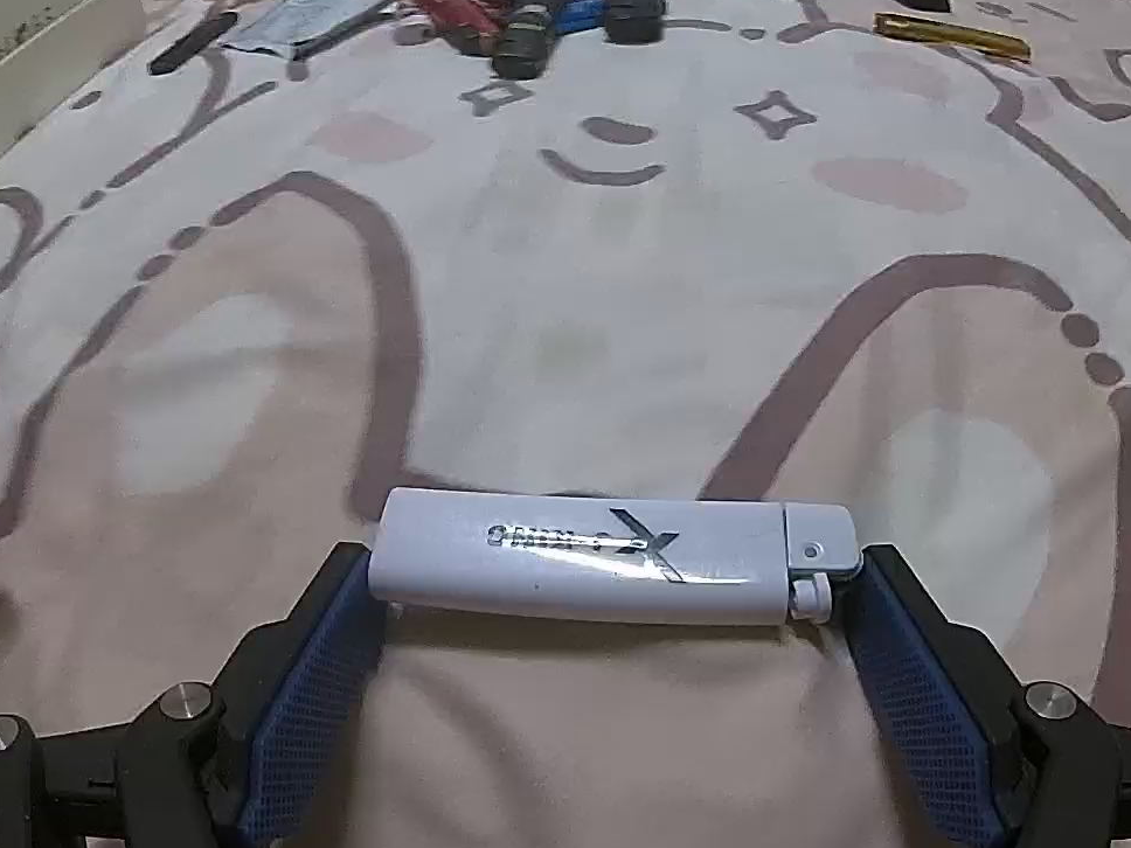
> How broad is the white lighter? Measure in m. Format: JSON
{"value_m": 0.020}
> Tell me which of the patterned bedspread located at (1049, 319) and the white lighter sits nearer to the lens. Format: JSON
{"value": "white lighter"}
